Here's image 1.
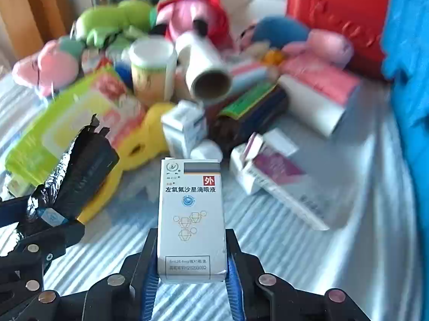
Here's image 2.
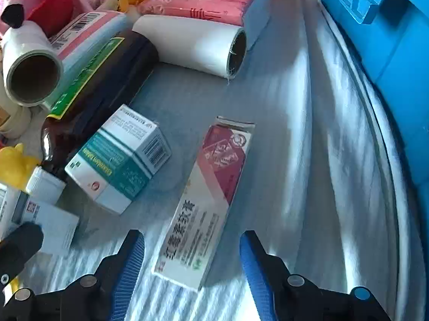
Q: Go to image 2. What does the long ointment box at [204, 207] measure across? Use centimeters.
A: 2.8 centimeters
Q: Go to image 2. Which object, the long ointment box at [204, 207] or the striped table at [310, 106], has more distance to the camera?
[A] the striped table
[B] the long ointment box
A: A
